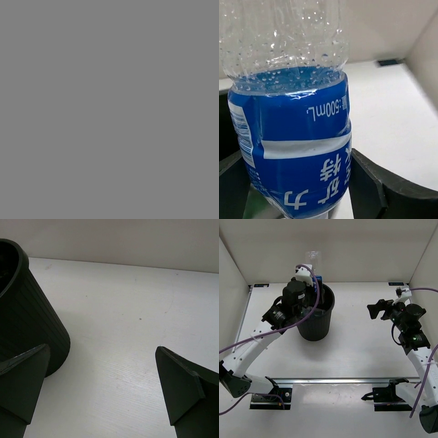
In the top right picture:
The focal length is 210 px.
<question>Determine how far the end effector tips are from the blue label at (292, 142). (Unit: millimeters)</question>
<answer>60 millimeters.</answer>
